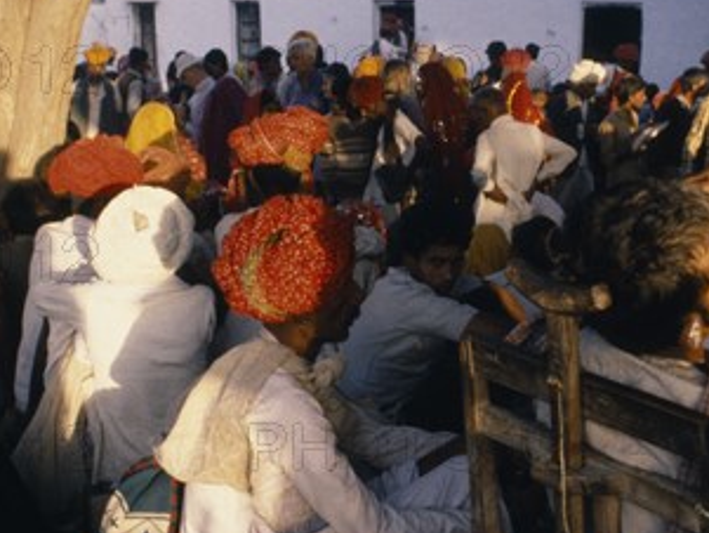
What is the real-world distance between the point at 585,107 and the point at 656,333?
31.9 feet

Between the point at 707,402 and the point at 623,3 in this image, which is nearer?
the point at 707,402

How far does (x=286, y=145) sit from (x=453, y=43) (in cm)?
1831

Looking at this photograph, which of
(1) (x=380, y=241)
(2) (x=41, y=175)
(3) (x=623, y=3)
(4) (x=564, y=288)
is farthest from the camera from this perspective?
(3) (x=623, y=3)

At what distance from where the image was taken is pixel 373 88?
8378mm

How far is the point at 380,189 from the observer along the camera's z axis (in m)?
8.27

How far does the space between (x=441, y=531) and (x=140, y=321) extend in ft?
4.78

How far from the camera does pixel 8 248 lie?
543 cm

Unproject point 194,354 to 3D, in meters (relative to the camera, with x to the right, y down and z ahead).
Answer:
(-0.60, 0.34, 4.19)

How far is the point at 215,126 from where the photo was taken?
969 cm

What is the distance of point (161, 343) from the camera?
4.12 metres

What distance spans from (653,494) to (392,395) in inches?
95.1

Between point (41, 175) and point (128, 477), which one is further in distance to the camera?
point (41, 175)

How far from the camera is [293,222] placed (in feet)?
10.2

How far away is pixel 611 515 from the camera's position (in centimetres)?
203

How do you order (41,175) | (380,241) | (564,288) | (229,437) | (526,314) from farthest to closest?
(41,175)
(380,241)
(526,314)
(229,437)
(564,288)

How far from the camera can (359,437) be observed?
11.7 feet

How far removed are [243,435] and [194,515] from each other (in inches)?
14.5

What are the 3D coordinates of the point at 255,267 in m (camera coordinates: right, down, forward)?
(-0.27, 0.00, 3.10)

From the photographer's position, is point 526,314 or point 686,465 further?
point 526,314

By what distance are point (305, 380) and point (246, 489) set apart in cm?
34

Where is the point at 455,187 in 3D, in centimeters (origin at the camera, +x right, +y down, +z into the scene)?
(68, -53, 730)

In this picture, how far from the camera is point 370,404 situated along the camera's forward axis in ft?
13.8
